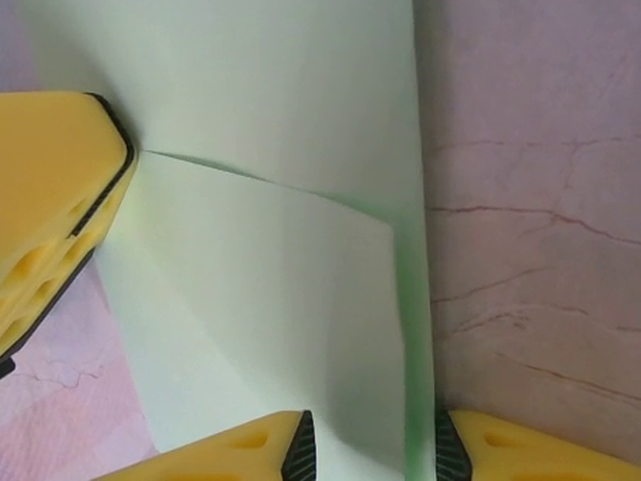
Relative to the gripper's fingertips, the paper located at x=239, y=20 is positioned 2.1cm left, 6.4cm up and 2.2cm forward.
